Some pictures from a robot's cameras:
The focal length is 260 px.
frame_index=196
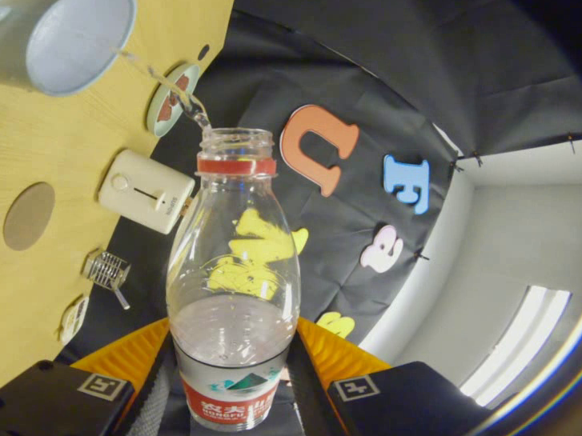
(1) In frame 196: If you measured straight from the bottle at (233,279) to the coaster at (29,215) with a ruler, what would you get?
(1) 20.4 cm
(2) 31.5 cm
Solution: (2) 31.5 cm
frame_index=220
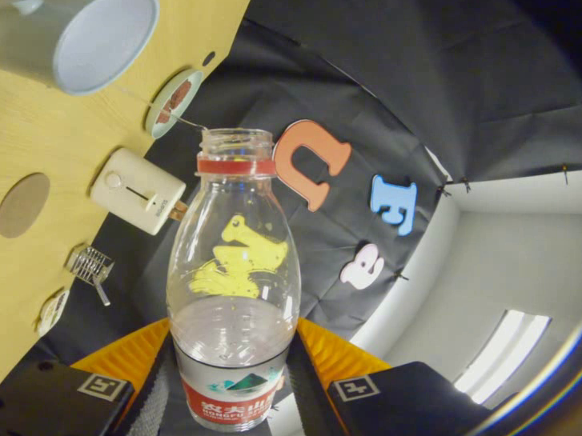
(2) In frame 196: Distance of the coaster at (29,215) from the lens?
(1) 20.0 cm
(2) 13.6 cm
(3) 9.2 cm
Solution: (1) 20.0 cm
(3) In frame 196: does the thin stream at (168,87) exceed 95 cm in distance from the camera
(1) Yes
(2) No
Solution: (2) No
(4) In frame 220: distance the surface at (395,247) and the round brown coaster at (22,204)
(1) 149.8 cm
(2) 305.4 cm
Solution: (1) 149.8 cm
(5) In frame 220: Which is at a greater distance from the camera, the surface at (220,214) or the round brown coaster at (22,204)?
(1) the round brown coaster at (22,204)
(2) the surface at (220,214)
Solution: (1) the round brown coaster at (22,204)
